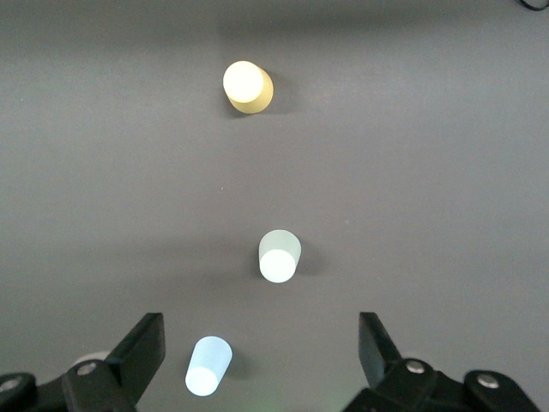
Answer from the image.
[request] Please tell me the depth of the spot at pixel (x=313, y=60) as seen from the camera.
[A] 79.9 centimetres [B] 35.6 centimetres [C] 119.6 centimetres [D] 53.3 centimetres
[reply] D
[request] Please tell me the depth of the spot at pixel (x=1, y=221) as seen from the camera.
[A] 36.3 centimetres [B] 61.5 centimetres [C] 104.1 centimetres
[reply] B
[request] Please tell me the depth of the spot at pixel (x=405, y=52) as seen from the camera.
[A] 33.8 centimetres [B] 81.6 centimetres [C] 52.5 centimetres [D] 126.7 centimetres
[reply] C
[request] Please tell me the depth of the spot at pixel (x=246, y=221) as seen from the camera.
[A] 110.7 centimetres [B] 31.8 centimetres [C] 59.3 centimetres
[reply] C
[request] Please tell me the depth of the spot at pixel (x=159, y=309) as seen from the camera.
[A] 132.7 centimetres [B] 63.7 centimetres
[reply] B
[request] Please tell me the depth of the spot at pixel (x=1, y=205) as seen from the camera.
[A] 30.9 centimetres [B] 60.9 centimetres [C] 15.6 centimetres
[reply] B
